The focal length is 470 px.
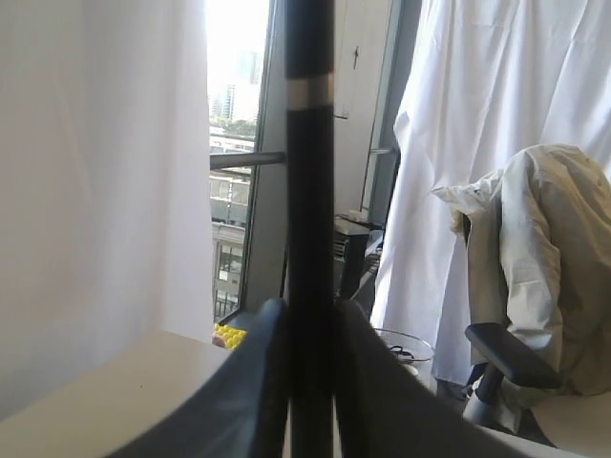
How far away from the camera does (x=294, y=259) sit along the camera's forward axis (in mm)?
97

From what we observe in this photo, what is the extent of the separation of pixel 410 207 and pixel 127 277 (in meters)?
1.772

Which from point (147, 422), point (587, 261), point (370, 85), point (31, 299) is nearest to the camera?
point (147, 422)

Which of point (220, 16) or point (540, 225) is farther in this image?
point (220, 16)

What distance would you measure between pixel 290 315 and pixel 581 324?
4.448 feet

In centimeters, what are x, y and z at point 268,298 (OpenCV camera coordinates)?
(-18.8, 46.9, 242.9)

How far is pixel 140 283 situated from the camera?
69.6 centimetres

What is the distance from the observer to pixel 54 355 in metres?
0.575

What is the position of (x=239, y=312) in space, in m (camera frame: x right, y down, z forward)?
(-0.343, 0.545, 2.442)

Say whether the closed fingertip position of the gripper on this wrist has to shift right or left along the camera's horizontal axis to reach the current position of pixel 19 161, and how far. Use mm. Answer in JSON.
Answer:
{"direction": "left", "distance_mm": 298}

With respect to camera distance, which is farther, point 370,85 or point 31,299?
point 370,85

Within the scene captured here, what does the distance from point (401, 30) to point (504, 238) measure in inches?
116.80

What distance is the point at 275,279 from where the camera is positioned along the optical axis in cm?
240.7

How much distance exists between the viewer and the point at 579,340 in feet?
4.055

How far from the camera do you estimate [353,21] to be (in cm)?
287.9

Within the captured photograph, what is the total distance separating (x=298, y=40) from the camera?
0.087 metres

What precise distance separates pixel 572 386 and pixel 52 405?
129.0 cm

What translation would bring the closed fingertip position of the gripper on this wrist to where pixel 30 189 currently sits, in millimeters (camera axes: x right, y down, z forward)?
(-296, -51, 388)

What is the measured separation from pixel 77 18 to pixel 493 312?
44.01 inches

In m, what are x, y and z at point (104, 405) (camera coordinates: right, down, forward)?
(-0.208, 0.205, 0.492)

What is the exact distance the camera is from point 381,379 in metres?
0.080

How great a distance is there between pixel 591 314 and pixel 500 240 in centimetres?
29.1

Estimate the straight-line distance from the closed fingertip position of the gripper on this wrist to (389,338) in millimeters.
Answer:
1879

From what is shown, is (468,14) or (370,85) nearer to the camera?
(468,14)

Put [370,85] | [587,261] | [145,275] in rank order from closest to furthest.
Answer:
[145,275] < [587,261] < [370,85]

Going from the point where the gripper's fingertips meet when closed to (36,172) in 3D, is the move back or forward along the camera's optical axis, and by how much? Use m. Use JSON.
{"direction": "forward", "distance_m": 0.392}

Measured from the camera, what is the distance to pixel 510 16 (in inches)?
82.14
